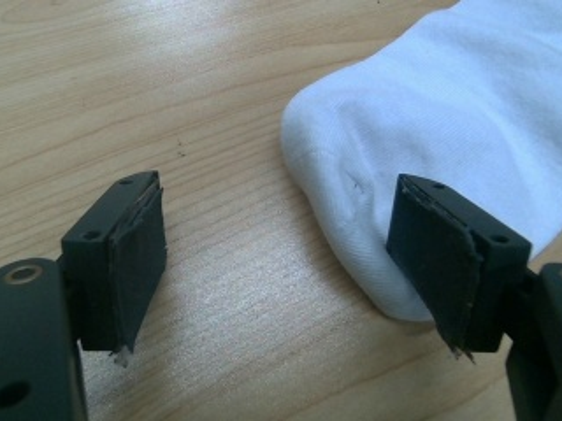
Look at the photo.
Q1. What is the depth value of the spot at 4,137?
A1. Somewhere near 11.4 cm.

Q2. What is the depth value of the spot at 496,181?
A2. Somewhere near 11.2 cm.

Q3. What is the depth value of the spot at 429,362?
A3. Somewhere near 9.8 cm.

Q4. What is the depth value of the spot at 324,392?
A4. Somewhere near 9.2 cm.

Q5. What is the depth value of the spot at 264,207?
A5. Somewhere near 11.2 cm.

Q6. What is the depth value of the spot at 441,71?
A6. Somewhere near 13.6 cm.

